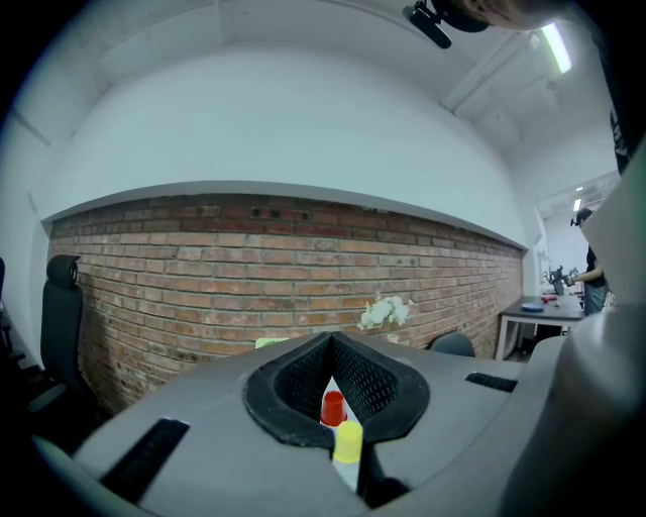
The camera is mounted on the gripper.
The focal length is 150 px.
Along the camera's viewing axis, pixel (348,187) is 50.5 centimetres out.
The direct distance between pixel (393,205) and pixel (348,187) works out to 22.0 centimetres.
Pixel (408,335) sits 64.6 centimetres from the camera.
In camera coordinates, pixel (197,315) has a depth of 45.2 centimetres.
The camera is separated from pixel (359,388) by 7.3 centimetres.
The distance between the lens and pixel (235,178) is 41.8 centimetres.
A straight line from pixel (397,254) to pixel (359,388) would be 69.1 centimetres long.
